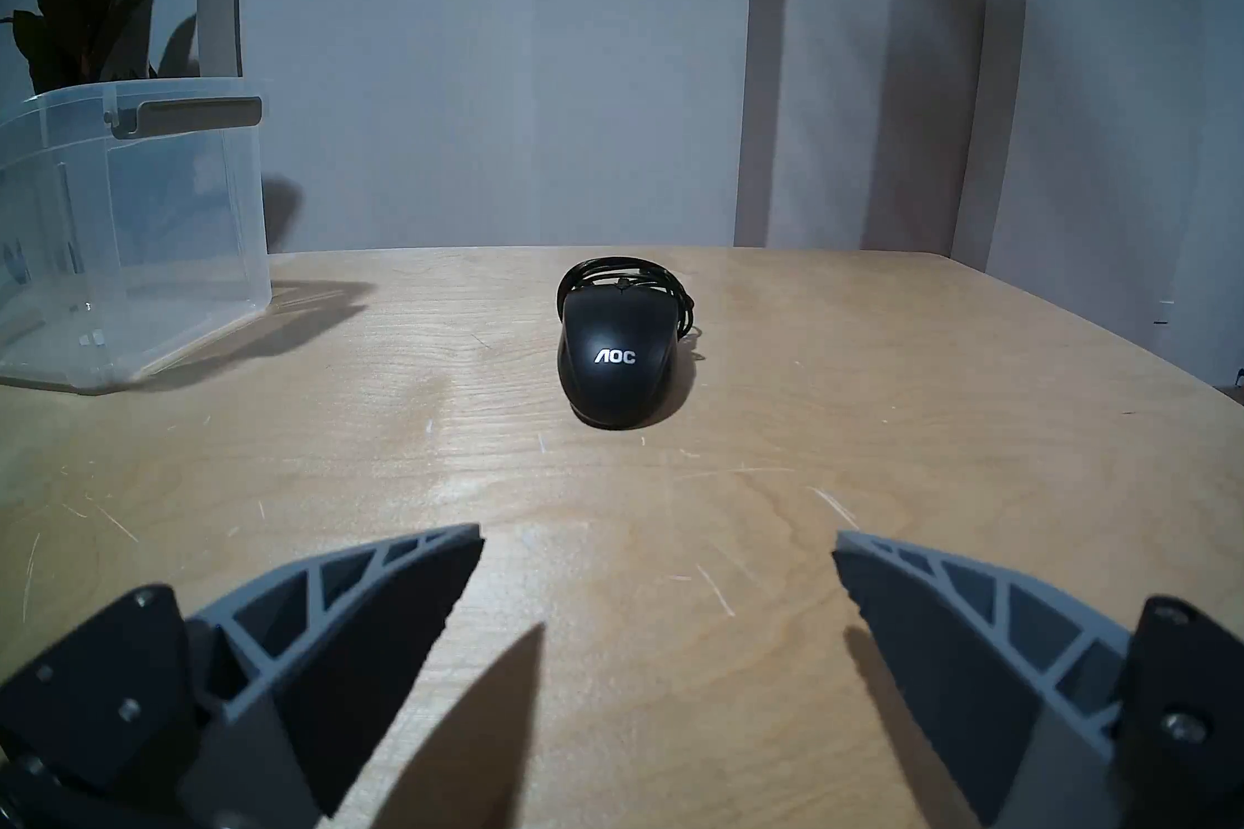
Is the black mouse less than 4 centimetres wide?
Options: No | Yes
-> No
In this image, would the container at <139, 282> be right or left of the black mouse?
Options: right | left
-> left
